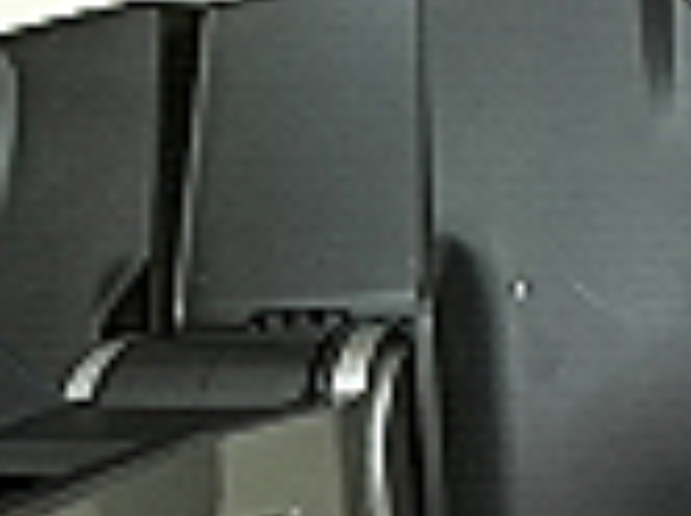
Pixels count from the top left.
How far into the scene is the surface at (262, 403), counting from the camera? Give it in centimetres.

It's 34.8 centimetres away.

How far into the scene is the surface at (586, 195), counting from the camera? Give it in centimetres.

It's 39.6 centimetres away.

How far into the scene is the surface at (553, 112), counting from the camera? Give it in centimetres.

It's 40.8 centimetres away.

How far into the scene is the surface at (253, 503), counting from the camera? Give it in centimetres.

It's 29.0 centimetres away.

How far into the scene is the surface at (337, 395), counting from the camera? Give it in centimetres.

It's 34.0 centimetres away.

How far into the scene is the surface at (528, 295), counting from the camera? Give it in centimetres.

It's 39.9 centimetres away.

